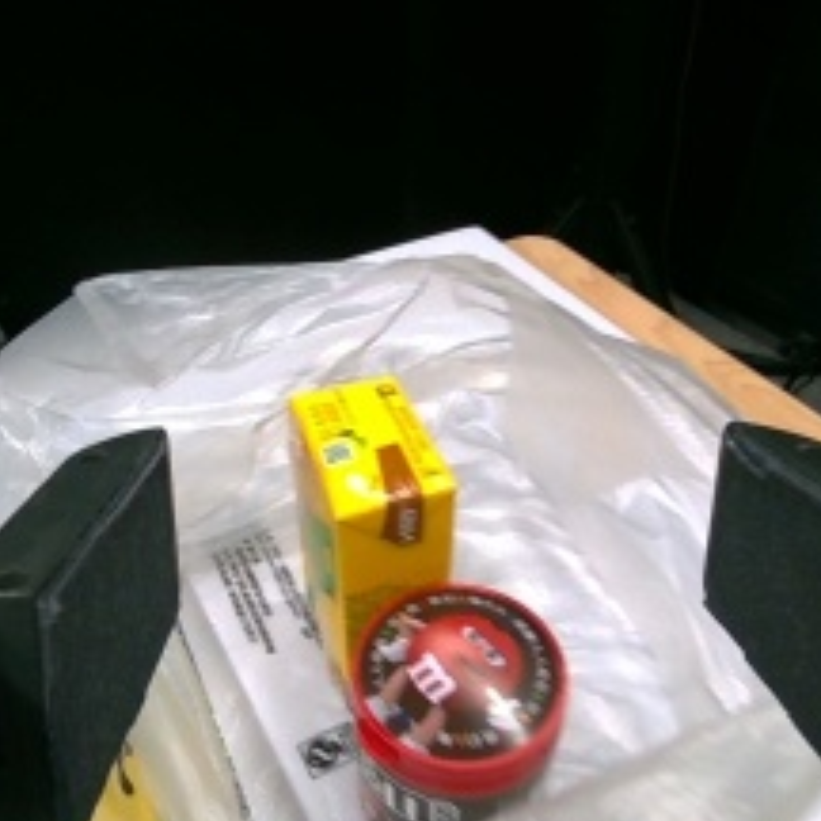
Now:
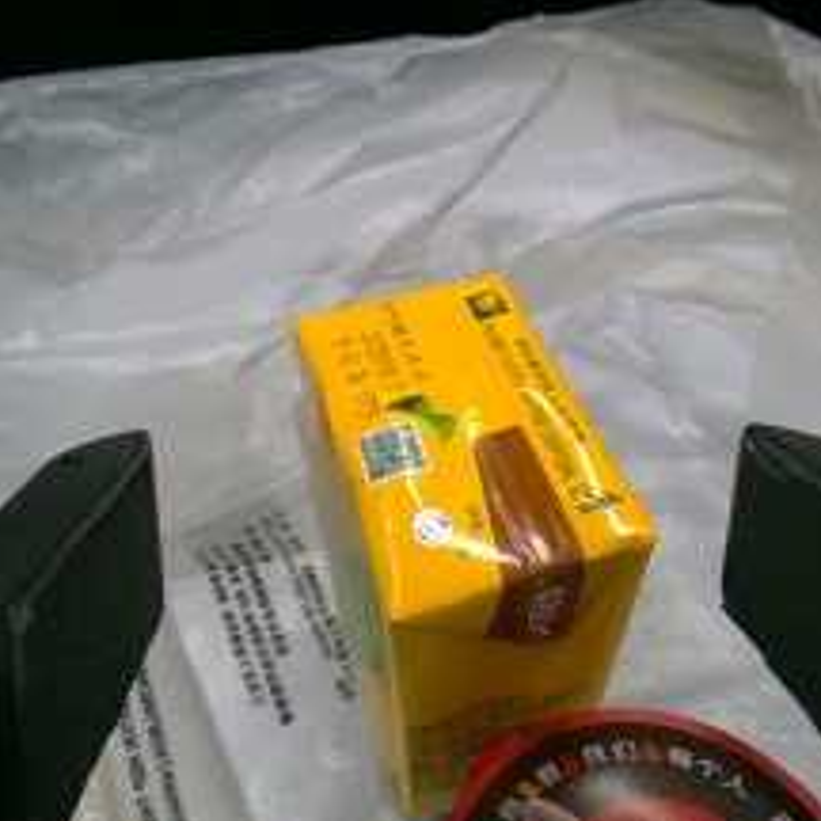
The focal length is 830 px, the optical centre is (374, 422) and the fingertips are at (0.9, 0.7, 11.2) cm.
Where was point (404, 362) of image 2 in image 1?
[344, 416]
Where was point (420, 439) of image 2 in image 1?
[350, 447]
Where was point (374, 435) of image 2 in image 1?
[329, 446]
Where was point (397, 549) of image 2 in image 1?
[339, 491]
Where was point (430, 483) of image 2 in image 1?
[355, 465]
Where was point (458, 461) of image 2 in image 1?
[368, 457]
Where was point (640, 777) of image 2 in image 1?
[455, 607]
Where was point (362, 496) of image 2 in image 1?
[323, 471]
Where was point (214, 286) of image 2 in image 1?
[242, 383]
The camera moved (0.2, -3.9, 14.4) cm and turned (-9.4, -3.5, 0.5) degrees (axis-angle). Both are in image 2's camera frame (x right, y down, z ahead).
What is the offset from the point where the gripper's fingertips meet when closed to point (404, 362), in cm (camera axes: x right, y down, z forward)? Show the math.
Same point in image 1: (344, 416)
Lens distortion: small
With the camera's turn undone = (344, 416) rotated by (9.4, 3.5, -0.5) degrees = (394, 278)
Disparity in y = 278 - 362 = -84 px
Pixels from centre = 278 - 422 = -144 px
Depth = (focal length * move down - pixels from centre * move ahead) / disparity = (830 * (-3.9) - (-144) * 14.4) / (-84) = (-3237 - (-2073.6)) / (-84) = -1163.4 / (-84) = 13.9 cm
Right of the camera = (x - centre x) * depth / focal length = (404 - 374) * 13.9 / 830 = 0.5 cm
Down from the camera = (y - centre y) * depth / focal length = (362 - 422) * 13.9 / 830 = -1.0 cm
Offset = (right, down, depth) - fingertips = (0.5, -1.0, 13.9) - (0.9, 0.7, 11.2) = (-0.4, -1.7, 2.7) cm
If I closed now, would that point be between the fingertips? no
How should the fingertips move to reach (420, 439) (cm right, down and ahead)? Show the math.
Same point in image 1: (350, 447)
Lens distortion: small
With the camera's turn undone = (350, 447) rotated by (9.4, 3.5, -0.5) degrees = (400, 310)
Disparity in y = 310 - 439 = -129 px
Pixels from centre = 310 - 422 = -112 px
Depth = (focal length * move down - pixels from centre * move ahead) / disparity = (830 * (-3.9) - (-112) * 14.4) / (-129) = (-3237 - (-1612.8)) / (-129) = -1624.2 / (-129) = 12.6 cm
Right of the camera = (x - centre x) * depth / focal length = (420 - 374) * 12.6 / 830 = 0.7 cm
Down from the camera = (y - centre y) * depth / focal length = (439 - 422) * 12.6 / 830 = 0.3 cm
Offset = (right, down, depth) - fingertips = (0.7, 0.3, 12.6) - (0.9, 0.7, 11.2) = (-0.2, -0.4, 1.4) cm
If I closed now, would that point be between the fingertips? maybe
